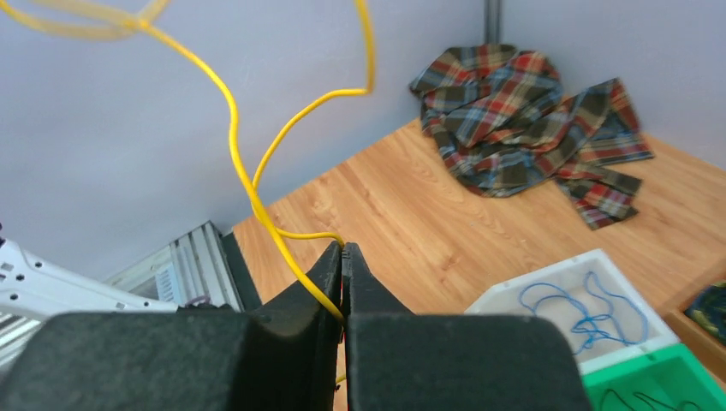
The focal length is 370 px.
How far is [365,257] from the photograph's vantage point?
61.4 centimetres

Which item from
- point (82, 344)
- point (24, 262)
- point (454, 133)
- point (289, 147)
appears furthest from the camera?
point (289, 147)

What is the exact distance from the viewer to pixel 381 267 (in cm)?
59.4

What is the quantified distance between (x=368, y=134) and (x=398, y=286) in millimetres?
384

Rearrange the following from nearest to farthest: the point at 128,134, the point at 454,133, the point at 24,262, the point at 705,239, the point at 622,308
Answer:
the point at 24,262, the point at 622,308, the point at 705,239, the point at 128,134, the point at 454,133

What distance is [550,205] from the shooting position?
0.588 m

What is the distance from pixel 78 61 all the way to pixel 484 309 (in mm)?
638

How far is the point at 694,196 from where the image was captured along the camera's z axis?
0.538 m

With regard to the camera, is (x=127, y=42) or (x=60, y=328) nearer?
(x=60, y=328)

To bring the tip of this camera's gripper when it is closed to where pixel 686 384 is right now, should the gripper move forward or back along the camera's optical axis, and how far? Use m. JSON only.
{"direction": "forward", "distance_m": 0.213}

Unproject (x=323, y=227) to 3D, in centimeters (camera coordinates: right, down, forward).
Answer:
(-6.7, 4.4, 67.5)

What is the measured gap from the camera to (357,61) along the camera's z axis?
702 millimetres

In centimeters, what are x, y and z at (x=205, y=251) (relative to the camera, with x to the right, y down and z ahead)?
(-29.6, 9.3, 70.8)

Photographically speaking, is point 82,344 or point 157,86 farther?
point 157,86

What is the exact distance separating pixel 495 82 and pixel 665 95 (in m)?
0.263

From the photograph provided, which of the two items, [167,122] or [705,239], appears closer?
[705,239]

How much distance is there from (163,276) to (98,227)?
0.143 metres

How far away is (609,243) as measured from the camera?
20.74 inches

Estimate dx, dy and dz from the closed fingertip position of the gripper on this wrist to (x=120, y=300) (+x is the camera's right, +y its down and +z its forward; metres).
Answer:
(-0.257, 0.087, 0.251)

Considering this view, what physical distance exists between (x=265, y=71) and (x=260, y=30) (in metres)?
0.067

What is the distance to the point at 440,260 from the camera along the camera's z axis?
576mm

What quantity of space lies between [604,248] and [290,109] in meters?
0.567

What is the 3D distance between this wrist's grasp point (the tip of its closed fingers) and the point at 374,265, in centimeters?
45.9

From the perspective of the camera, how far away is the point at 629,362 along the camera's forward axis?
0.366 meters

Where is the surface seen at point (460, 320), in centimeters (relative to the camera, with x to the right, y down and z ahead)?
(0.9, 1.1, 3.4)

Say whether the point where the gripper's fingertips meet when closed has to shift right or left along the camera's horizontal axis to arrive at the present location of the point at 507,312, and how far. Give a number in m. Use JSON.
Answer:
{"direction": "right", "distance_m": 0.205}

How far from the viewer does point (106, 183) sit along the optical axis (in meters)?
0.620
